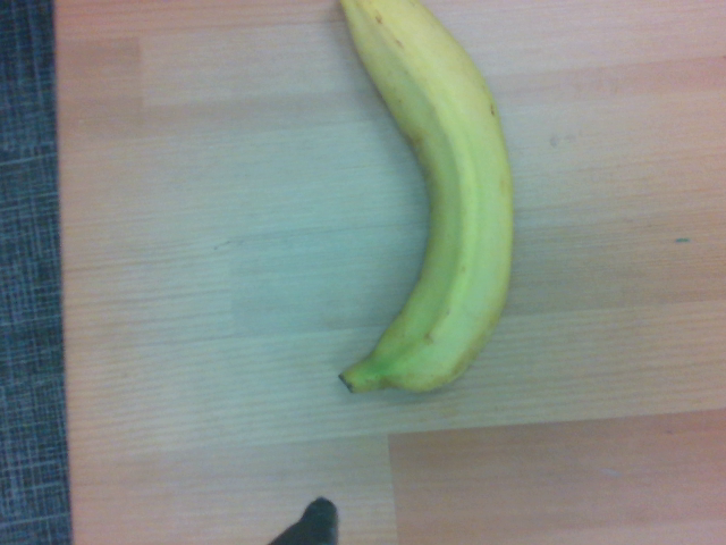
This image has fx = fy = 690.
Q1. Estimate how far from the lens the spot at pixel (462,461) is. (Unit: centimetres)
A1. ~27.5 centimetres.

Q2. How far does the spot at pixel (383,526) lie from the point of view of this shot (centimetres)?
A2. ~27.3 centimetres.

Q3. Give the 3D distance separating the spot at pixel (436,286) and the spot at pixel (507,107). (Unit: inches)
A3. ~3.4 inches.

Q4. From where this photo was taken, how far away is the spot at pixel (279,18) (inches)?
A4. ~11.8 inches.

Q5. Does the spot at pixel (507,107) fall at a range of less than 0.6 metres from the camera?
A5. Yes.

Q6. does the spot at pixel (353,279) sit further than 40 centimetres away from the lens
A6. No.

